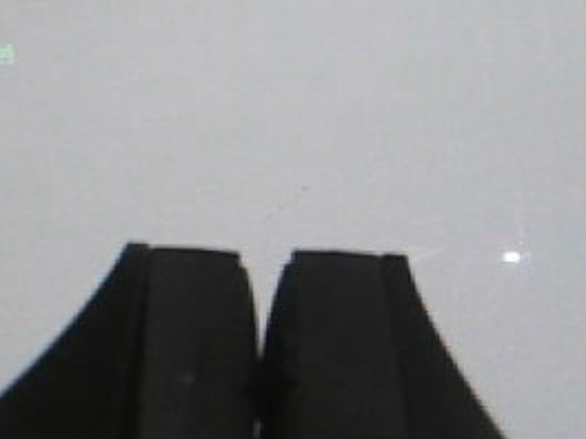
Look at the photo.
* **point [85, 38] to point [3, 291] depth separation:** 23.0 cm
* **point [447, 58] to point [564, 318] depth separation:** 19.4 cm
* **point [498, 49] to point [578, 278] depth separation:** 17.9 cm
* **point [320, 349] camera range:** 9.8 cm
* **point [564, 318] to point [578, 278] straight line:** 2.3 cm
